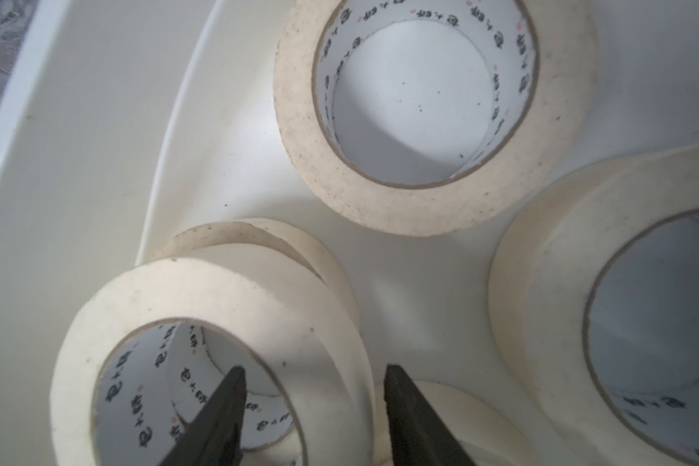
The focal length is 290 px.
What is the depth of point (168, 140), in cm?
13.8
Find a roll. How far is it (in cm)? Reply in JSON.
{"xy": [520, 10], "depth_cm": 10.5}
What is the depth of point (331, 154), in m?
0.12
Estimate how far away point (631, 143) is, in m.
0.13
